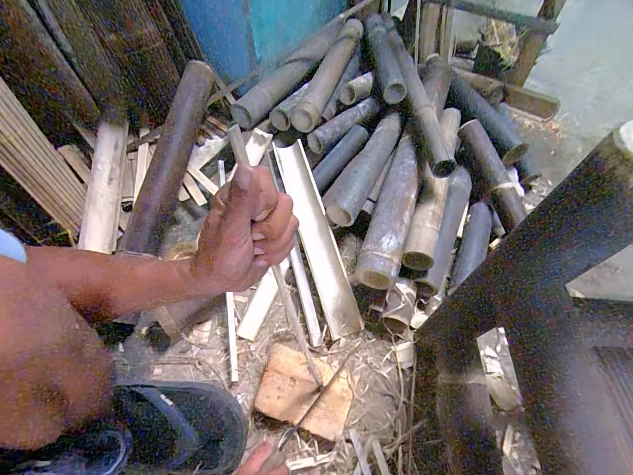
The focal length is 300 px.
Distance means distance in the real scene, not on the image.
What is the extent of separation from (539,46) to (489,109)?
0.26 metres

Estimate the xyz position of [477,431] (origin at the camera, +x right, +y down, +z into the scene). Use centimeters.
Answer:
(26.3, 31.7, 48.8)

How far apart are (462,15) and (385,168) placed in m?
0.75

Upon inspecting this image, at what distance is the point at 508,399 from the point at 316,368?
0.37 metres

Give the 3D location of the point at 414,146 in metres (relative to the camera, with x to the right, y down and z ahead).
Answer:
(0.241, -0.225, 0.737)

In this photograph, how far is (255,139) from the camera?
2.582 ft

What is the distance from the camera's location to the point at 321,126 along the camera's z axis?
2.692 ft

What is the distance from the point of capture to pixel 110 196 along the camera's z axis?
678 millimetres

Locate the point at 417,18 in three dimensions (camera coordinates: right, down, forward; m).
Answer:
(0.340, -0.734, 1.006)

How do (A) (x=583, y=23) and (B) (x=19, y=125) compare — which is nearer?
(B) (x=19, y=125)

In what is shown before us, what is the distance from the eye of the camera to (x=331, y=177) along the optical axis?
2.741 ft

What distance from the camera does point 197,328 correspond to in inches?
23.89

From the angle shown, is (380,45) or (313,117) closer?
(313,117)

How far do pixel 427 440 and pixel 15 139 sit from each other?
0.88 metres

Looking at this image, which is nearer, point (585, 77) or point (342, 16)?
point (342, 16)

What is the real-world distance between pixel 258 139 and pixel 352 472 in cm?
73.2

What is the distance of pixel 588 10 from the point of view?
2.856 ft

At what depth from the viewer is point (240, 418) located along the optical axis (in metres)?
0.53

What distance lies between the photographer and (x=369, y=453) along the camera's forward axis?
1.671ft

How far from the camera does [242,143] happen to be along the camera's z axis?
2.763ft

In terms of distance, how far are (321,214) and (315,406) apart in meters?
0.39

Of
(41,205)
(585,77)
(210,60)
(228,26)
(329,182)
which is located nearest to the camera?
(228,26)

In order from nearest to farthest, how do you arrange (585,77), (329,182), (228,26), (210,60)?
(228,26) → (210,60) → (329,182) → (585,77)
